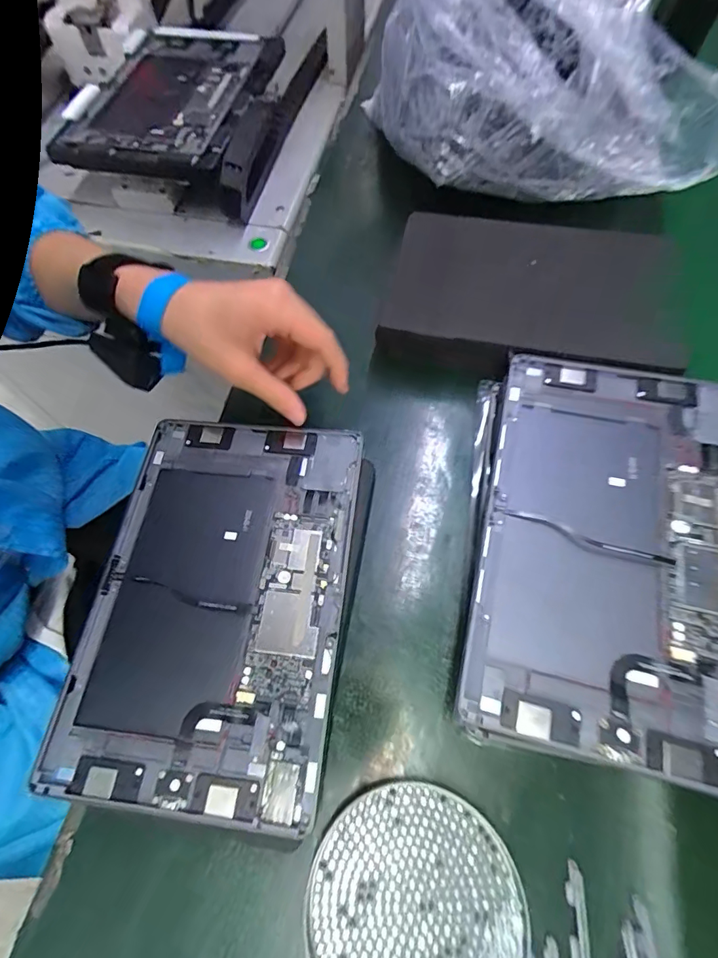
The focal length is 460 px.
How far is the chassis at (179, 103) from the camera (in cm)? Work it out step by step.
Edge pixels: (47, 154), (284, 44)
Actual size ≈ 31.0 cm
Size in the image = √((284 - 47)² + (154 - 44)²) = 261 px
Distance = focal length × actual size / size in the image = 460 × 31.0 / 261 = 54.6 cm
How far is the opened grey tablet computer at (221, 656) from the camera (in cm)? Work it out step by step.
Edge pixels: (240, 426), (169, 817)
Actual size ≈ 27.1 cm
Size in the image = √((240 - 169)² + (817 - 426)²) = 397 px
Distance = focal length × actual size / size in the image = 460 × 27.1 / 397 = 31.4 cm
